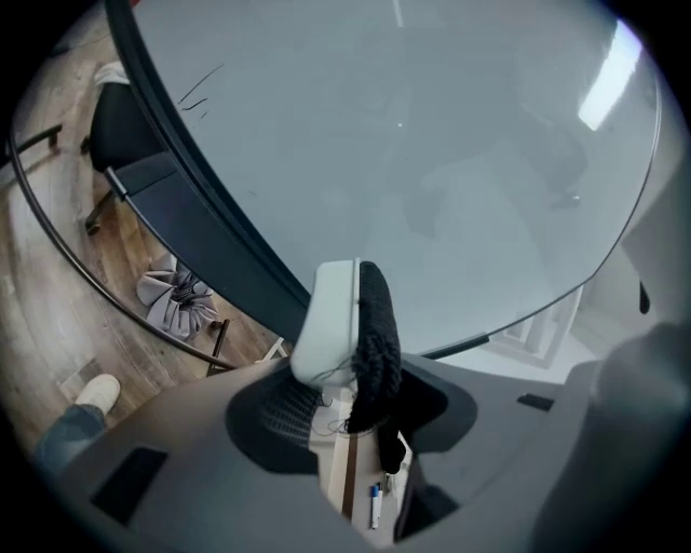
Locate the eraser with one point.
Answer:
(333,325)

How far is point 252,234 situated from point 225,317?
40.96 inches

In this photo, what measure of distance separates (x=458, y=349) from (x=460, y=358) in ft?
3.971

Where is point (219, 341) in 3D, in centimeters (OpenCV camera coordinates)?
(-66.9, 34.9, 68.8)

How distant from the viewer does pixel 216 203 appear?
0.076 m

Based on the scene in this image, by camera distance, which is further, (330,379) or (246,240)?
(246,240)

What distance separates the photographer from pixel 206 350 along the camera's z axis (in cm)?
64.3

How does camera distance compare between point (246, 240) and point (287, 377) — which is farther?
point (246, 240)

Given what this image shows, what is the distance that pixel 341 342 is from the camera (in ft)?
0.240

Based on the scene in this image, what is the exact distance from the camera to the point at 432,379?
0.201 feet

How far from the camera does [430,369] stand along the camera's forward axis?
0.229 feet

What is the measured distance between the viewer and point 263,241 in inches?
4.25

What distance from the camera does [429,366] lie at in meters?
0.073

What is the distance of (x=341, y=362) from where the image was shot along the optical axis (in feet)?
0.227

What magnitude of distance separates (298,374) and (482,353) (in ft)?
5.638

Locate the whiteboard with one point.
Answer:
(409, 150)

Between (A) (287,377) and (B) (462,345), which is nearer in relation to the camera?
(A) (287,377)

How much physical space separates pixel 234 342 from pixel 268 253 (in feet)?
3.499

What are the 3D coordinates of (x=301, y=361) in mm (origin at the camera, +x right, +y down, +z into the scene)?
(-22, 42, 72)
